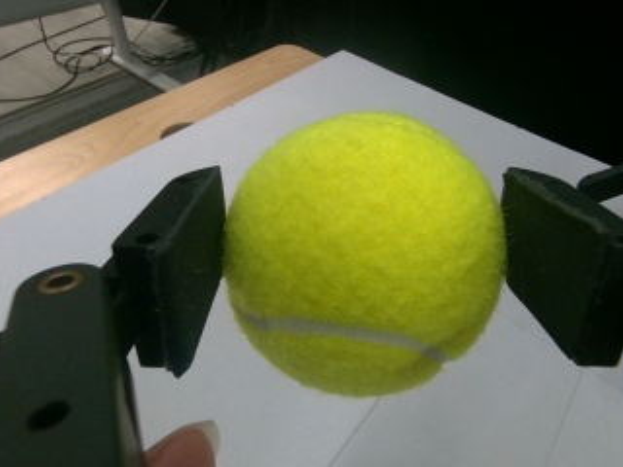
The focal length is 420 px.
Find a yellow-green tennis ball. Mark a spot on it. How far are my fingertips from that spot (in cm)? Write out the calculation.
Where the fingertips would meet: pixel (353, 215), depth ≈ 10.8 cm
Yellow-green tennis ball: pixel (365, 257), depth ≈ 6.8 cm
Ahead = object depth - fingertip depth = 6.8 - 10.8 = -4.0 cm
Right of the fingertips ≈ 0.0 cm
Down from the fingertips ≈ 0.9 cm
Distance = √(ahead² + right² + down²) = √((-4.0)² + 0.0² + 0.9²) = 4.1 cm
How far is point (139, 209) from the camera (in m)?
0.335
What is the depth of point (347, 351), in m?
0.073
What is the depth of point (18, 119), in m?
1.565
